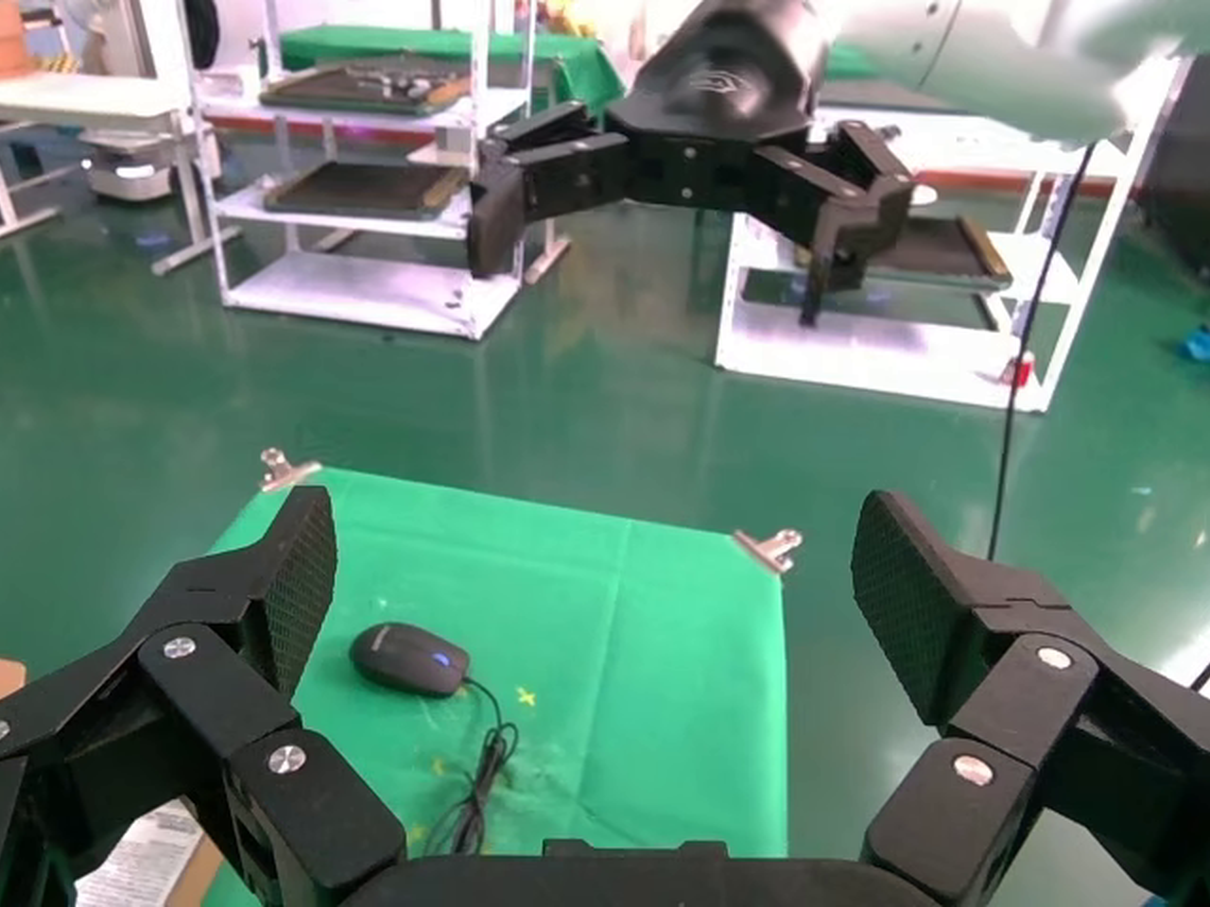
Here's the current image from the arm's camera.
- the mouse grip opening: 5 cm
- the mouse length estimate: 9 cm
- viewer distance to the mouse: 65 cm
